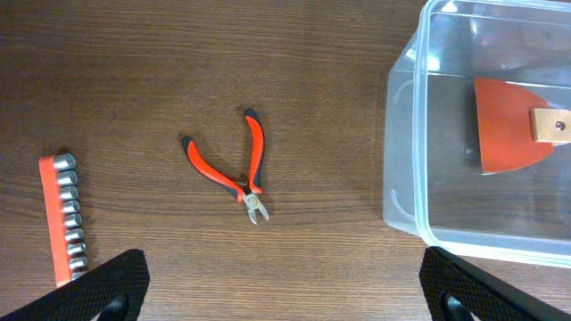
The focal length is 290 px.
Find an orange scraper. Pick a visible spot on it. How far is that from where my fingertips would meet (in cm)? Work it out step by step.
Where the fingertips would meet: at (284, 263), depth ≈ 9.5 cm
Orange scraper: at (504, 125), depth ≈ 29.7 cm
Forward = object depth - fingertip depth = 29.7 - 9.5 = 20.2 cm
Right of the fingertips ≈ 22.6 cm
Down from the fingertips ≈ -7.1 cm
Total distance = √(forward² + right² + down²) = √(20.2² + 22.6² + (-7.1)²) = 31.1 cm
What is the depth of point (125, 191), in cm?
27.8
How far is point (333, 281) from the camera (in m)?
0.269
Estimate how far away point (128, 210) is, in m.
0.275
